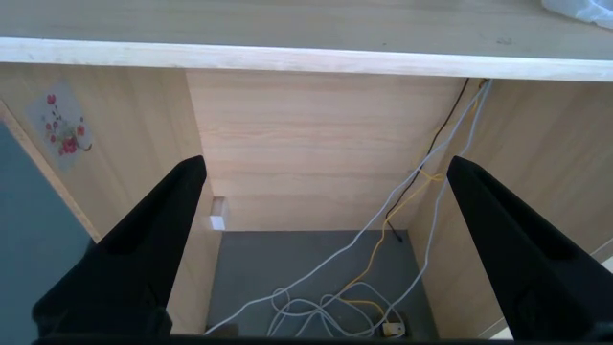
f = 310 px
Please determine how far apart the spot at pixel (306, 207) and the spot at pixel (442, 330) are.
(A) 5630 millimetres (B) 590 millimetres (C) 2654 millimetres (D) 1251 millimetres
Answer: B
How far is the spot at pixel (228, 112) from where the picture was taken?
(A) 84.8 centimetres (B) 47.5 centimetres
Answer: A
